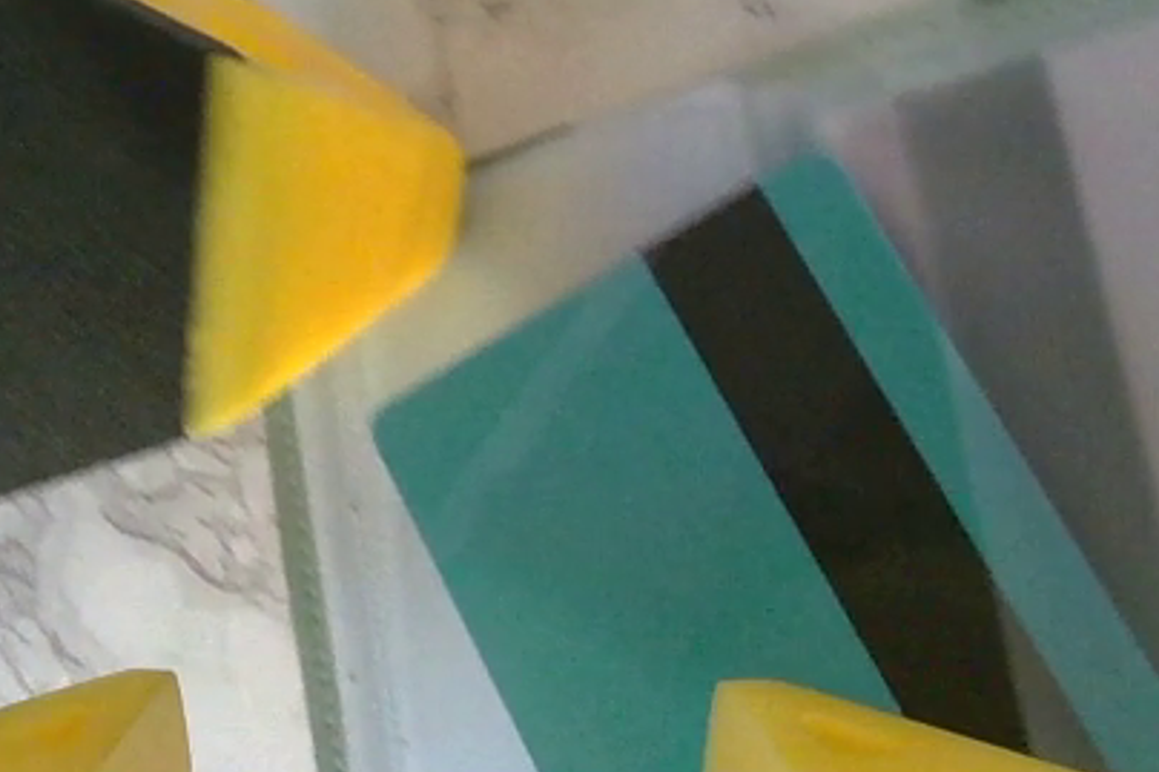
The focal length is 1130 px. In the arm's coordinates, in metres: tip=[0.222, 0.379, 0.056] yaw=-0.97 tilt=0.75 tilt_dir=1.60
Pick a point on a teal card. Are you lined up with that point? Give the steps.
Teal card: pixel (672, 549)
Going straight down, the gripper lands at: (615, 641)
Gap right in the image: about 0.005 m
Gap up in the image: about 0.010 m
Image right, in the arm's axes = (cos(yaw), sin(yaw)) = (cos(-0.97), sin(-0.97)) = (0.565, -0.825)
Image up, in the arm's axes = (-sin(yaw), cos(yaw)) = (0.825, 0.565)
Move = gap right * image right + gap up * image up = 0.005 * (0.565, -0.825) + 0.010 * (0.825, 0.565) = (0.011, 0.002) m
Target = tip + move = (0.222, 0.379) + (0.011, 0.002) = (0.233, 0.381) m
Distance to move = sqrt(0.011^2 + 0.002^2) = 0.011 m
Lined up (within 0.02 m)? 0.011 < 0.02, so yes
